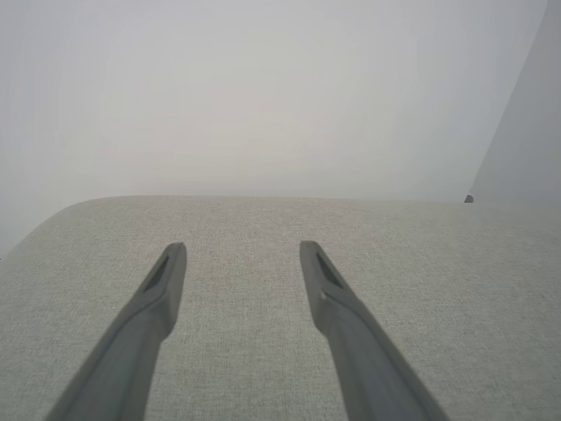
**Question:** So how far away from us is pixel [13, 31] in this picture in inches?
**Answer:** 18.3 in.

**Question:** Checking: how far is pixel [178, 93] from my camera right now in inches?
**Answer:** 22.4 in.

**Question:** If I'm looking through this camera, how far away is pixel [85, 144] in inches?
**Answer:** 23.5 in.

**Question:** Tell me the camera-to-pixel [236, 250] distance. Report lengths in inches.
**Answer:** 13.4 in.

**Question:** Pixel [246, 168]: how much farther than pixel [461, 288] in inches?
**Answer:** 14.6 in.

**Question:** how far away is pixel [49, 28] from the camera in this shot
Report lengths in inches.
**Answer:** 18.6 in.

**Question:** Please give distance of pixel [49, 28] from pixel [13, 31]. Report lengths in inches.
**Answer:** 3.0 in.

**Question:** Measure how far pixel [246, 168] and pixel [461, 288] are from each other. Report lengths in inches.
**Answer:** 19.3 in.

